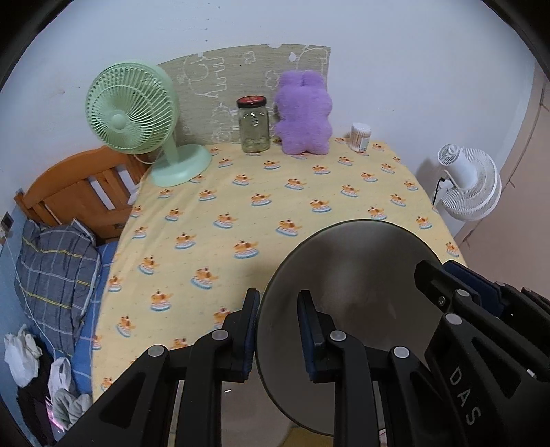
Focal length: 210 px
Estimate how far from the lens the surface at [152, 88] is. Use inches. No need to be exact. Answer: about 9 in
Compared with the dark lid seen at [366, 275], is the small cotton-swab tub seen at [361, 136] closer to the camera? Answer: nope
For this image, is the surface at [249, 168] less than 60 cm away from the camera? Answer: yep
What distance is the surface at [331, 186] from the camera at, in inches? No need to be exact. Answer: about 17 in
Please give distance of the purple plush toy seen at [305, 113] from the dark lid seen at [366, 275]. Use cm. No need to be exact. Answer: about 43 cm
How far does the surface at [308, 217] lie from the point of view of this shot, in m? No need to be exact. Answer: about 0.38 m
